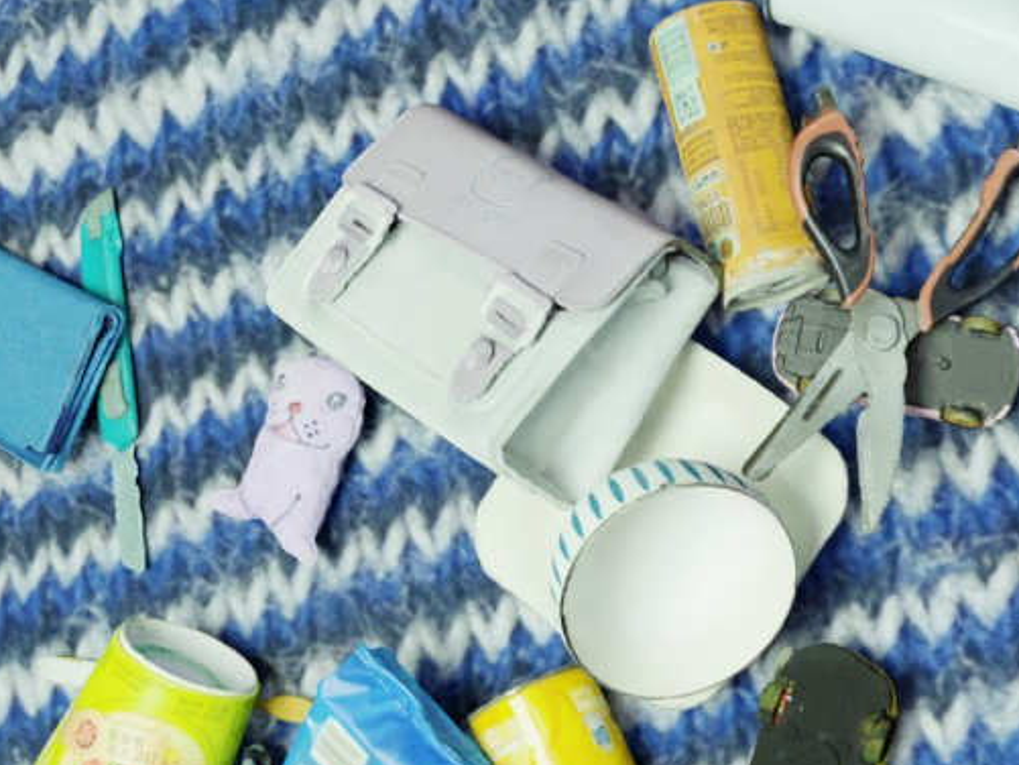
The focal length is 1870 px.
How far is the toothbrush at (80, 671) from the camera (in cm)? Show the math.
Edge pixels: (32, 667), (309, 709)
True size across the line of sight: about 15.7 cm
Size in pixels = sqrt((309 - 32)^2 + (709 - 667)^2) = 280 px
Depth = focal length * true size / size in pixels = 1870 * 15.7 / 280 = 104.9 cm
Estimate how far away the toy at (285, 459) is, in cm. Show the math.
Edge pixels: (333, 361), (242, 520)
True size across the line of sight: about 10.0 cm
Size in pixels = sqrt((333 - 242)^2 + (520 - 361)^2) = 183 px
Depth = focal length * true size / size in pixels = 1870 * 10.0 / 183 = 102.2 cm
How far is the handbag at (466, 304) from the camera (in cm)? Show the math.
Edge pixels: (337, 190), (652, 399)
True size across the line of sight: about 18.9 cm
Size in pixels = sqrt((652 - 337)^2 + (399 - 190)^2) = 378 px
Depth = focal length * true size / size in pixels = 1870 * 18.9 / 378 = 93.5 cm
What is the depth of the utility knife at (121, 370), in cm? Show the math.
Edge pixels: (97, 196), (130, 571)
True size across the line of sight: about 21.5 cm
Size in pixels = sqrt((130 - 97)^2 + (571 - 196)^2) = 376 px
Depth = focal length * true size / size in pixels = 1870 * 21.5 / 376 = 106.9 cm
